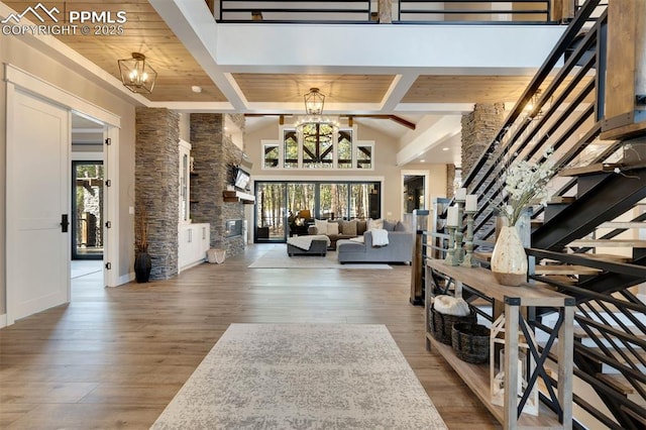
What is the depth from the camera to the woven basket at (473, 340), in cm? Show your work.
Edges: (471, 323), (471, 363)
Real size across the line of sight ≈ 26.4 cm
Size in pixels = 363 - 323 = 40 px
Focal length ≈ 320 px
Depth = focal length × real size / size in pixels = 320 × 26.4 / 40 = 211.2 cm
